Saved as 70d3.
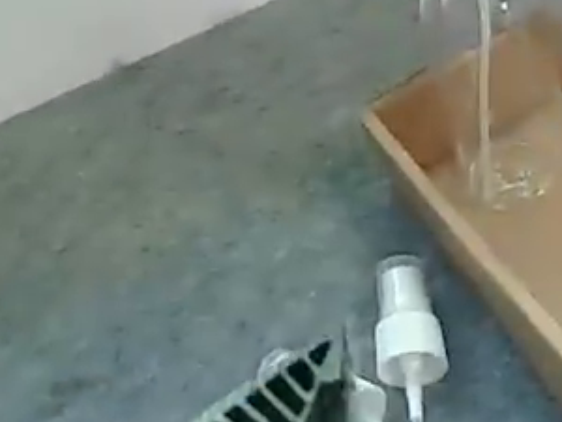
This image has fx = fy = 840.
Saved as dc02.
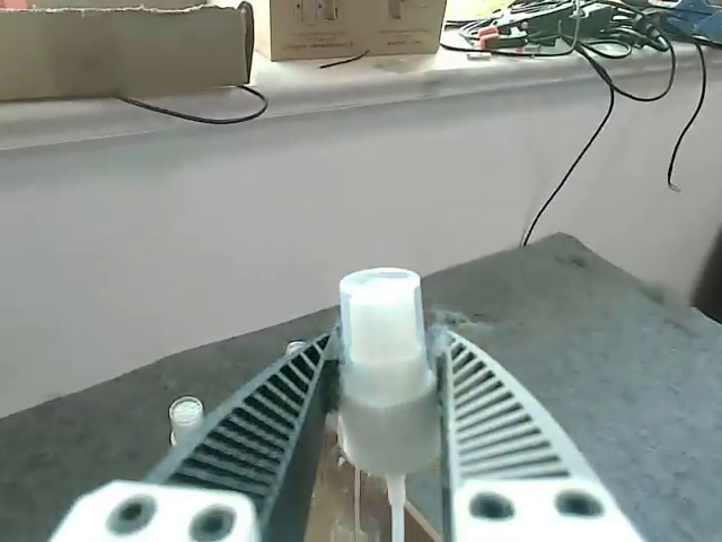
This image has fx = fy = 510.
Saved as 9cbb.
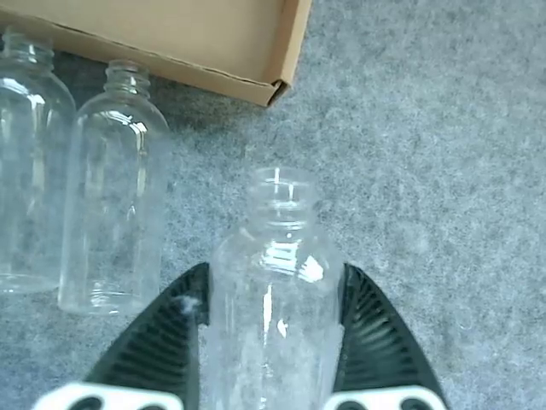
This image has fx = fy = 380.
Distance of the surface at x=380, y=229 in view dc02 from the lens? 0.572 m
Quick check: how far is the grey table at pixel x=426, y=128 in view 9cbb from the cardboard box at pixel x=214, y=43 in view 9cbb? 0.129 m
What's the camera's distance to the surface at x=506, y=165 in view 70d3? 0.320 m
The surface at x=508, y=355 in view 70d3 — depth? 0.269 m
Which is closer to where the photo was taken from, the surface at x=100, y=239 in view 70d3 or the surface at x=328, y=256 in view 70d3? the surface at x=328, y=256 in view 70d3
